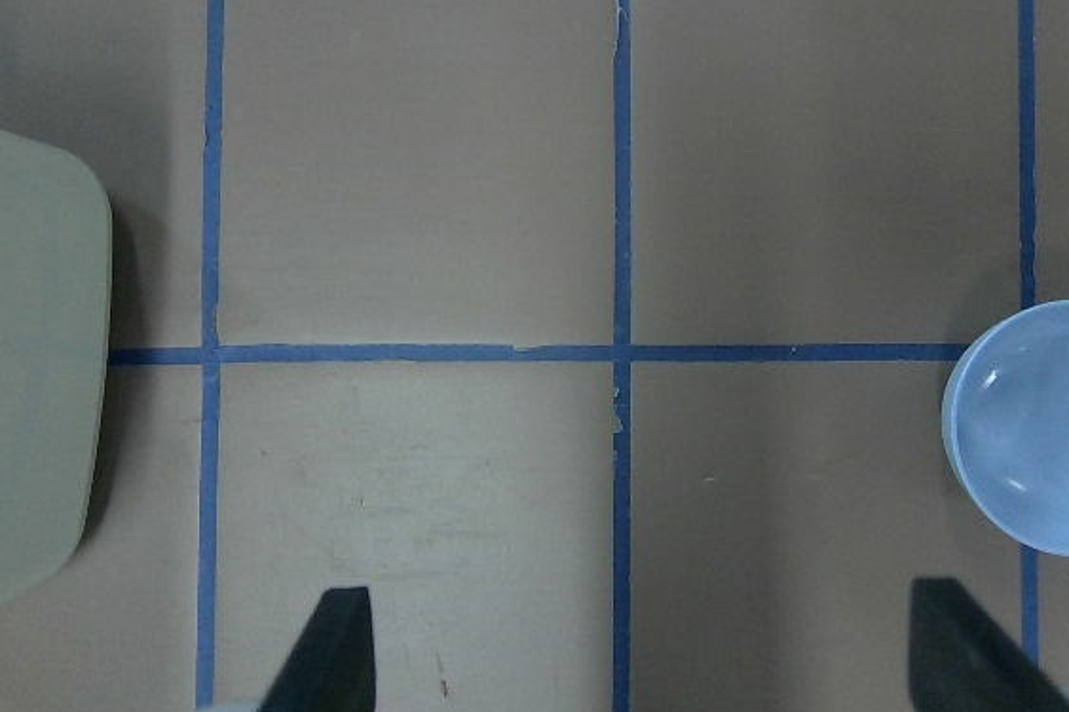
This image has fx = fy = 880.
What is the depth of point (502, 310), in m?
0.514
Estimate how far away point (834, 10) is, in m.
0.523
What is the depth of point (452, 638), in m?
0.508
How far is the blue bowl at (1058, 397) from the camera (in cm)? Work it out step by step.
Physical size ≈ 13.4 cm
Edges: (1055, 302), (1055, 553)
Size in the image = 553 - 302 = 251 px
Distance = focal length · physical size / size in the image = 880 · 13.4 / 251 = 47.0 cm
